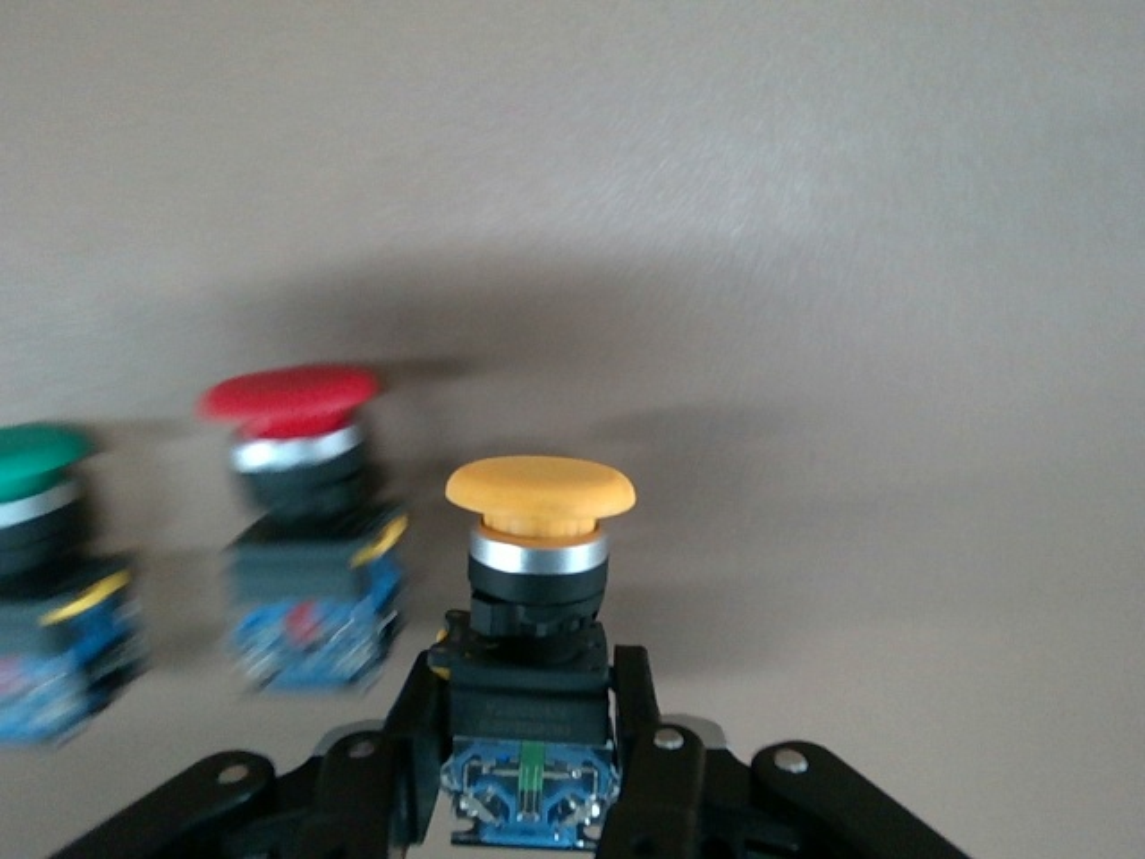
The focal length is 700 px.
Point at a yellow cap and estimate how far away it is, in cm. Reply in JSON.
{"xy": [526, 496], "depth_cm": 13.9}
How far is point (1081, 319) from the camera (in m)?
0.179
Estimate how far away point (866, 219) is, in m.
0.174
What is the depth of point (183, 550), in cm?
19.9
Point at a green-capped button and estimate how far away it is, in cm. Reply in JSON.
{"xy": [38, 451], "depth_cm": 17.4}
